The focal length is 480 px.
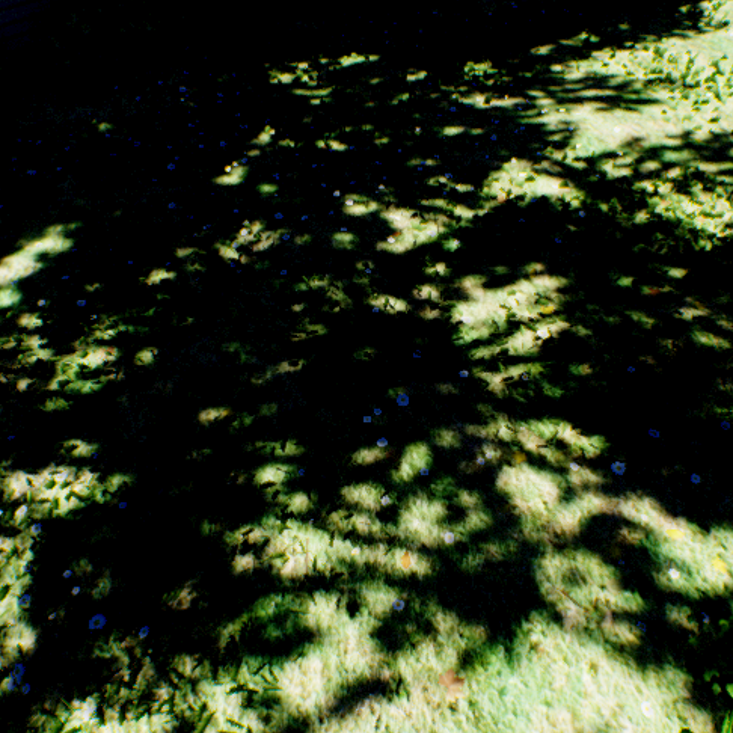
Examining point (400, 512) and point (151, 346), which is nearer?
point (400, 512)

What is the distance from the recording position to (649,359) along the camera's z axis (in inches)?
154

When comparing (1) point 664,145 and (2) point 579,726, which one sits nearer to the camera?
(2) point 579,726

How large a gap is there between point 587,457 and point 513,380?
2.66ft

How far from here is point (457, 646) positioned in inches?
110

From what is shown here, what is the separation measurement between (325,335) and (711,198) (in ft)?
14.6

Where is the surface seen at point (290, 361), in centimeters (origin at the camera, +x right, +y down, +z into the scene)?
(-62, -4, 404)

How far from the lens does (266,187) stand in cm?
562

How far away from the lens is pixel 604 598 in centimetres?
289

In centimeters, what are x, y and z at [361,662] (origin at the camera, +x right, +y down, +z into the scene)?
(-2, 172, 279)

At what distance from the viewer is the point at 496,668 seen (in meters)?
2.72

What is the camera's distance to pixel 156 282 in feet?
15.7

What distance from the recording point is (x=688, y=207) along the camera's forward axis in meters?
5.04

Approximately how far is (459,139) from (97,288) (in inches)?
177

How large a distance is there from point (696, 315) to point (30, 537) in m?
5.43

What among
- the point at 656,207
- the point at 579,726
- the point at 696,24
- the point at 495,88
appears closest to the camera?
the point at 579,726

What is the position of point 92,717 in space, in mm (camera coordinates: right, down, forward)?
(-1454, 1877, 2655)

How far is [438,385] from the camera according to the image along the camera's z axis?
3.89 m

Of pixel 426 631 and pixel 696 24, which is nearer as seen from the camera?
pixel 426 631

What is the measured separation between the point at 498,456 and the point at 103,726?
9.35 ft

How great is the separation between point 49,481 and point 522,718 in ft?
11.4

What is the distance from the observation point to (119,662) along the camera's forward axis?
9.46 ft

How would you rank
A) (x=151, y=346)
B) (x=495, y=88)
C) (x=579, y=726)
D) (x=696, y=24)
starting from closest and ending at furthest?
1. (x=579, y=726)
2. (x=151, y=346)
3. (x=495, y=88)
4. (x=696, y=24)
